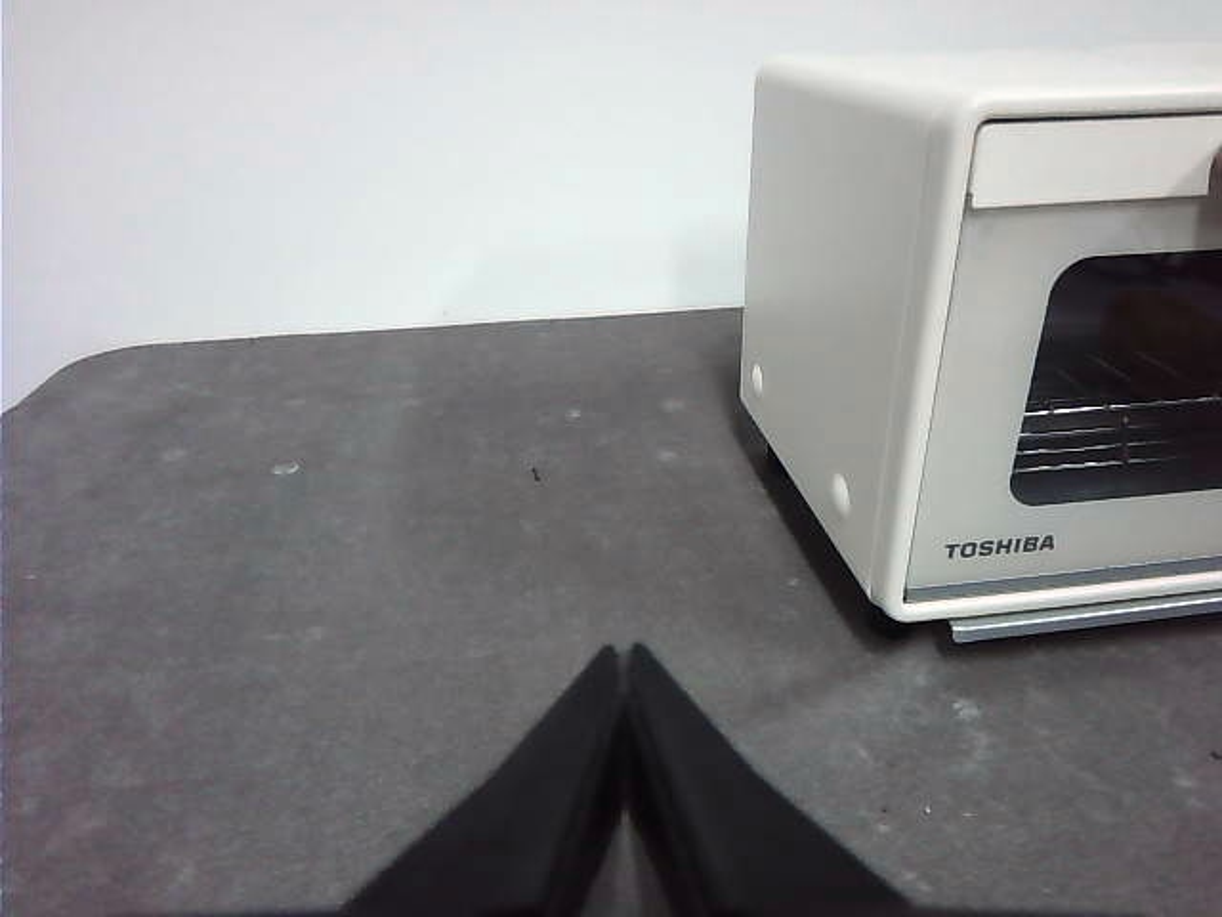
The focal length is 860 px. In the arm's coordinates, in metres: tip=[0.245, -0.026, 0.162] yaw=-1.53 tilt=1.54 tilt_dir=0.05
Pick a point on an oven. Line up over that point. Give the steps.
Oven: at (898, 325)
Going straight down, the gripper lands: below the picture
Gap right in the picture ≈ 0.088 m
Gap up in the picture ≈ 0.177 m
Picture right, in the arm's axes = (cos(yaw), sin(yaw)) = (cos(-1.53), sin(-1.53)) = (0.041, -0.999)
Picture up, in the arm's axes = (-sin(yaw), cos(yaw)) = (0.999, 0.041)
Move = gap right × picture right + gap up × picture up = 0.088 × (0.041, -0.999) + 0.177 × (0.999, 0.041) = (0.180, -0.081) m
Target = tip + move = (0.245, -0.026) + (0.180, -0.081) = (0.425, -0.107) m
Distance to move = √(0.180² + (-0.081)²) = 0.197 m
Lined up already (within 0.02 m)? 0.197 ≥ 0.02, so no
